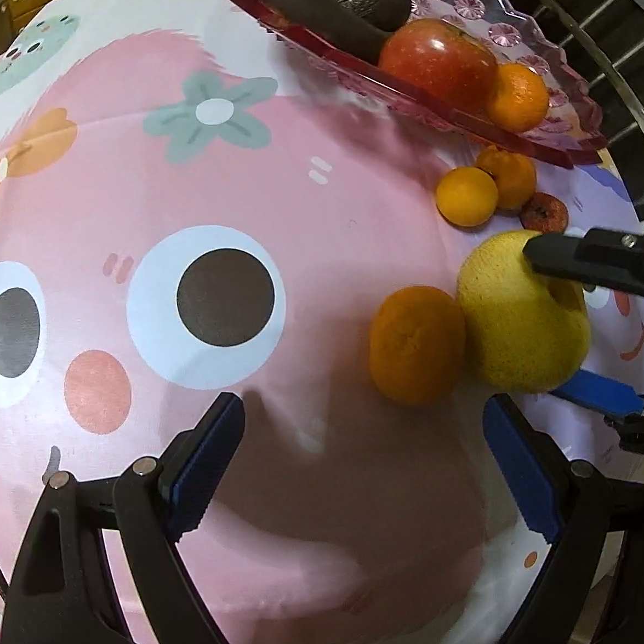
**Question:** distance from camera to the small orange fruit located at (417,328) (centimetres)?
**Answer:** Roughly 11.1 cm from the viewpoint.

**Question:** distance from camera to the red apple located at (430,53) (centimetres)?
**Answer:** Roughly 12.5 cm from the viewpoint.

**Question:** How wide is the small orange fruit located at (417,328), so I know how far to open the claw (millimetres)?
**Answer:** Looks like 34 mm.

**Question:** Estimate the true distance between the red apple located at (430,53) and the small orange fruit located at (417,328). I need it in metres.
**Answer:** That's roughly 0.130 m.

